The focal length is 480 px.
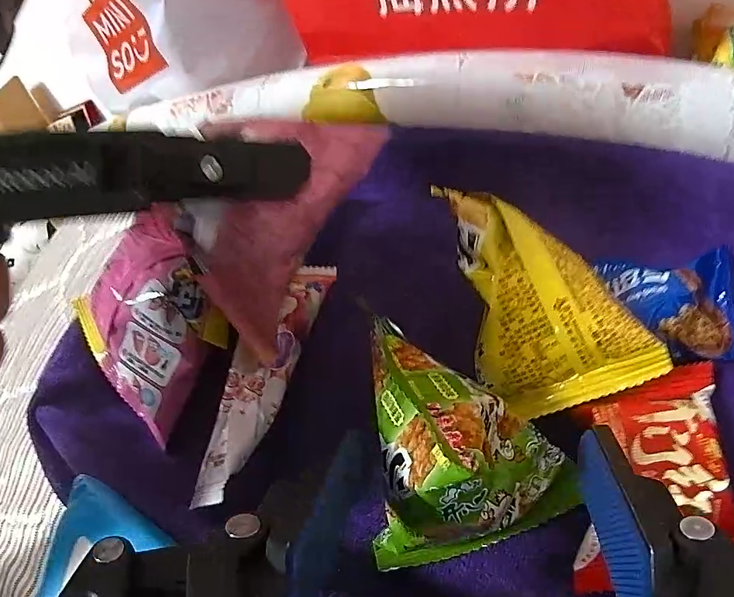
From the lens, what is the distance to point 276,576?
0.07 m

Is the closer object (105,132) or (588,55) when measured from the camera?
(105,132)

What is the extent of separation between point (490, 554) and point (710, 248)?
0.15 m

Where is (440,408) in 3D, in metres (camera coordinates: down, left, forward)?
(0.025, -0.016, 0.107)

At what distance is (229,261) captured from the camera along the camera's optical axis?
0.518 ft

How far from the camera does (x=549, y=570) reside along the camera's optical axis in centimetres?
12.3

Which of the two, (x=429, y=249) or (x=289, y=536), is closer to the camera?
(x=289, y=536)

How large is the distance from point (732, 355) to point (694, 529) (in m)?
0.10

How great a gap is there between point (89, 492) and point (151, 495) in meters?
0.04

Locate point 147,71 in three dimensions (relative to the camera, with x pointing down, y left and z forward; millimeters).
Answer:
(-170, 177, 311)

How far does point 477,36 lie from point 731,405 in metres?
0.21

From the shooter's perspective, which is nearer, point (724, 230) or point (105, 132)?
point (105, 132)

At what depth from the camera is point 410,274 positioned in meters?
0.21

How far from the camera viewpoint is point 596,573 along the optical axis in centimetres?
10.6

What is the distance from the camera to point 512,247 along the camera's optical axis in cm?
14.0

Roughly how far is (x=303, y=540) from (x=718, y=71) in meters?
0.22

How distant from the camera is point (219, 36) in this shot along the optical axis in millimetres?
287

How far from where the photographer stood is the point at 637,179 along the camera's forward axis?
0.17 meters

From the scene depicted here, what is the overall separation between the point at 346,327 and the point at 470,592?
0.12 metres

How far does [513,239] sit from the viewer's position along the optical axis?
0.14 metres

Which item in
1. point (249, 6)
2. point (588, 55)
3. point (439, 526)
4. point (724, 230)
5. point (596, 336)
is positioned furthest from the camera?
point (249, 6)

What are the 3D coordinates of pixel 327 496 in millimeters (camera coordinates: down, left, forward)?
(39, 9, 90)

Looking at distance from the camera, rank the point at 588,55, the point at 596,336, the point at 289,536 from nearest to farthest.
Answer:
the point at 289,536 → the point at 596,336 → the point at 588,55
